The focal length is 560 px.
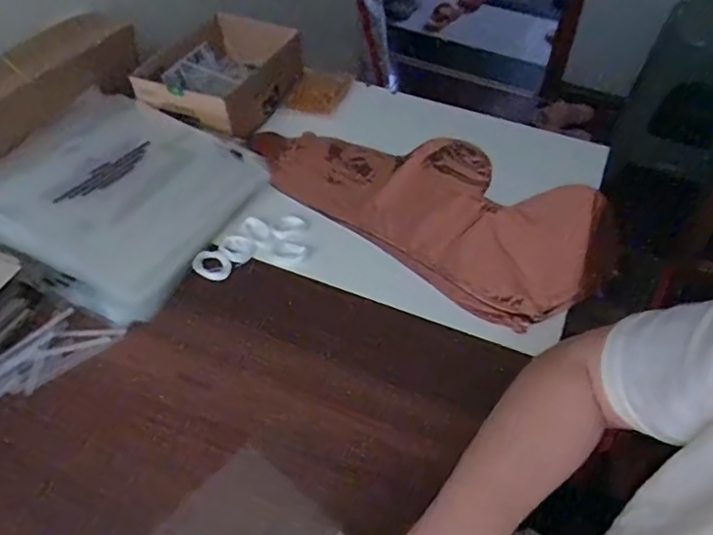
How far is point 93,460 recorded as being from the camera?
435 mm

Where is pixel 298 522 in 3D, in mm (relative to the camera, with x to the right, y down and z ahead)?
(-40, 179, 399)

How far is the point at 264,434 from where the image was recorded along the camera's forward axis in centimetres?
45.1

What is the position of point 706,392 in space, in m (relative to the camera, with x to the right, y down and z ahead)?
(0.189, 0.068, 0.289)

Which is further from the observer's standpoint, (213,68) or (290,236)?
(213,68)

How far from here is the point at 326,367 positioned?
1.617ft

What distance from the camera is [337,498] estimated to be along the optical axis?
16.16 inches

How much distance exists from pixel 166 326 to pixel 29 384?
111mm

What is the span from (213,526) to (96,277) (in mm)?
248

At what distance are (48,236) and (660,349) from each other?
1.690 ft

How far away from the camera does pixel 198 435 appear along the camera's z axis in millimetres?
450

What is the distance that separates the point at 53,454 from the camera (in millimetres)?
438

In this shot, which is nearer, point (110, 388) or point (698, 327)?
point (698, 327)

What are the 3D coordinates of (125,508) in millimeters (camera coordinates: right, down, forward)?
(-162, 170, 410)

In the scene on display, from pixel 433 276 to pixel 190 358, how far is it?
0.782ft

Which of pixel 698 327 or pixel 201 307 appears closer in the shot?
pixel 698 327

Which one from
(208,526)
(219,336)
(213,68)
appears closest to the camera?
(208,526)

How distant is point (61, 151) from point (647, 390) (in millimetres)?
588

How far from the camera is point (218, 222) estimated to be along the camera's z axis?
58.2cm

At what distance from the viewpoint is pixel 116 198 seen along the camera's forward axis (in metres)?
0.57

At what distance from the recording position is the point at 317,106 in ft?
2.42

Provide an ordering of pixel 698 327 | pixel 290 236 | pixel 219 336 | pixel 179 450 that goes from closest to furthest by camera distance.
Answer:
pixel 698 327 < pixel 179 450 < pixel 219 336 < pixel 290 236

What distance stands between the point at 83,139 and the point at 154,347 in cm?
26.3
